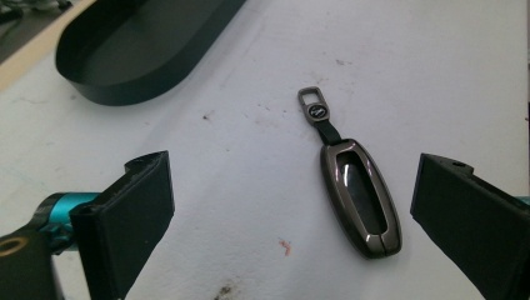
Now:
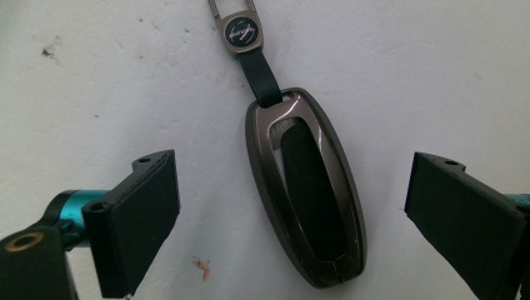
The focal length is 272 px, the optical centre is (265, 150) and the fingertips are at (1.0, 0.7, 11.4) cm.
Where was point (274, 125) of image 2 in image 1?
[338, 155]
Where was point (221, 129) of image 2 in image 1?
[303, 162]
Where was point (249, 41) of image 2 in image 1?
[321, 115]
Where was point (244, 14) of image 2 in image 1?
[318, 103]
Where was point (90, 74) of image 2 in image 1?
[227, 129]
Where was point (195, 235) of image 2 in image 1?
[282, 224]
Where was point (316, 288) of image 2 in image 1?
[367, 259]
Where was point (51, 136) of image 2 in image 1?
[199, 159]
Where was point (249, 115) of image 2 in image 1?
[322, 151]
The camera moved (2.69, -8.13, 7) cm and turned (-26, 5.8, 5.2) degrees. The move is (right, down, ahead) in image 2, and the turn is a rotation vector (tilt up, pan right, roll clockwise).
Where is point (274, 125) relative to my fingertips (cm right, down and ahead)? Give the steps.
In image 1: (338, 155)
Lens distortion: small
Without the rotation = (338, 155) rotated by (26, -5.8, -5.2) degrees = (309, 19)
Parallax in y = 19 − 125 = -106 px
Pixels from centre = 19 − 150 = -131 px
Depth = (focal length × move down − pixels from centre × move ahead) ÷ parallax = (272 × (-8.13) − (-131) × 7) ÷ (-106) = (-2211.36 − (-917)) ÷ (-106) = -1294.36 ÷ (-106) = 12.2 cm
Right of the camera = (x − centre x) × depth ÷ focal length = (274 − 265) × 12.2 ÷ 272 = 0.4 cm
Down from the camera = (y − centre y) × depth ÷ focal length = (125 − 150) × 12.2 ÷ 272 = -1.1 cm
From the fingertips = (right, down, depth) − fingertips = (0.4, -1.1, 12.2) − (1.0, 0.7, 11.4) = (-0.6, -1.8, 0.8) cm
Between the fingers? maybe
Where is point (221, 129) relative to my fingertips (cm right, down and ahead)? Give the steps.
In image 1: (303, 162)
Lens distortion: small
Without the rotation = (303, 162) rotated by (26, -5.8, -5.2) degrees = (272, 30)
Parallax in y = 30 − 129 = -99 px
Pixels from centre = 30 − 150 = -120 px
Depth = (focal length × move down − pixels from centre × move ahead) ÷ parallax = (272 × (-8.13) − (-120) × 7) ÷ (-99) = (-2211.36 − (-840)) ÷ (-99) = -1371.36 ÷ (-99) = 13.9 cm
Right of the camera = (x − centre x) × depth ÷ focal length = (221 − 265) × 13.9 ÷ 272 = -2.2 cm
Down from the camera = (y − centre y) × depth ÷ focal length = (129 − 150) × 13.9 ÷ 272 = -1.1 cm
From the fingertips = (right, down, depth) − fingertips = (-2.2, -1.1, 13.9) − (1.0, 0.7, 11.4) = (-3.2, -1.8, 2.5) cm
Between the fingers? no
